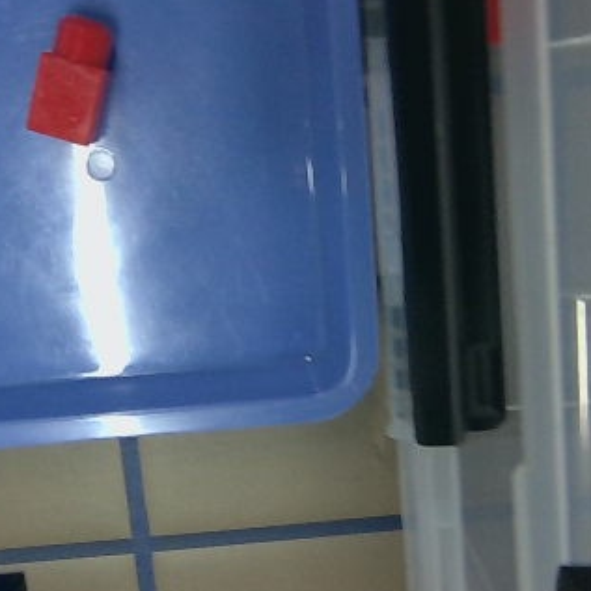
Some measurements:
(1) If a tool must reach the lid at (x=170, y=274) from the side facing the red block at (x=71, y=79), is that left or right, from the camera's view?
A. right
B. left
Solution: B
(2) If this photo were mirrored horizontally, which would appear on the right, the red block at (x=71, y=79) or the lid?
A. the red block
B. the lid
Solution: A
